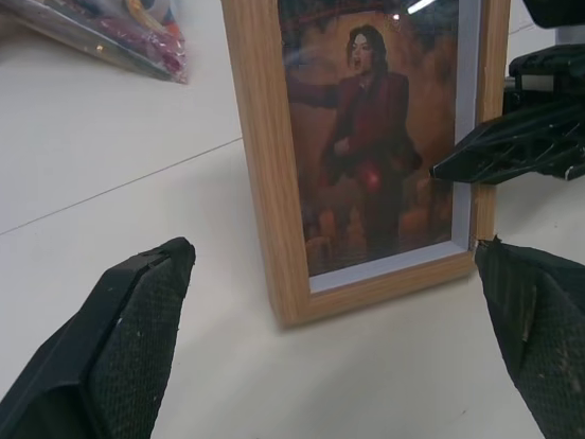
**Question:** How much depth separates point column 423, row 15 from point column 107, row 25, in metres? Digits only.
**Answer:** 0.259

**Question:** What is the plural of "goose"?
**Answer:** Geese

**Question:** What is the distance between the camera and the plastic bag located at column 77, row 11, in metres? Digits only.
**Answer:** 0.418

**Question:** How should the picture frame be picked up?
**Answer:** Grip it firmly by its wooden edge and avoid pressing on the front.

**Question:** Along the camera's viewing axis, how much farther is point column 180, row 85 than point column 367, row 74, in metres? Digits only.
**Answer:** 0.270

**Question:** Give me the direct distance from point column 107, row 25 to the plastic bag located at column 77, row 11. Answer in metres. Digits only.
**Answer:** 0.029

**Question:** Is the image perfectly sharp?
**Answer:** No, it's a bit soft and grainy

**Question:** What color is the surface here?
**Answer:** White or off-white

